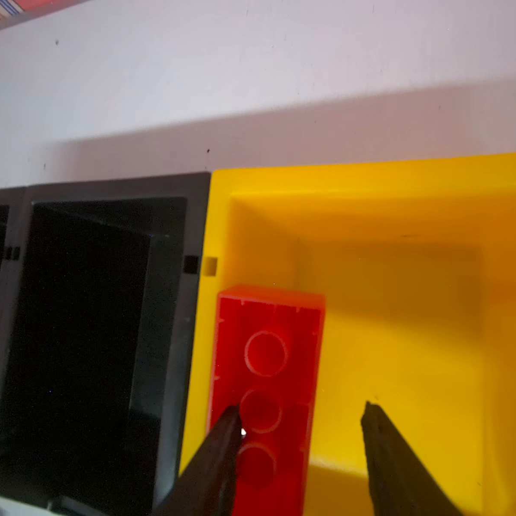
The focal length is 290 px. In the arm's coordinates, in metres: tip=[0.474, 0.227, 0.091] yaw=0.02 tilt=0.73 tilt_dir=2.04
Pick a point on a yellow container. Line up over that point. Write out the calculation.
Yellow container: at (465, 264)
Spot straight below the gripper: (294, 421)
Offset right in the image ≈ 0.065 m
Offset up in the image ≈ 0.056 m
Image right, in the arm's axes = (cos(yaw), sin(yaw)) = (cos(0.02), sin(0.02)) = (1.000, 0.020)
Image up, in the arm's axes = (-sin(yaw), cos(yaw)) = (-0.020, 1.000)
Move = offset right · image right + offset up · image up = 0.065 · (1.000, 0.020) + 0.056 · (-0.020, 1.000) = (0.064, 0.057) m
Goal = tip + move = (0.474, 0.227) + (0.064, 0.057) = (0.538, 0.284) m
Distance to move = √(0.064² + 0.057²) = 0.086 m
Lined up already (within 0.02 m)? 0.086 ≥ 0.02, so no
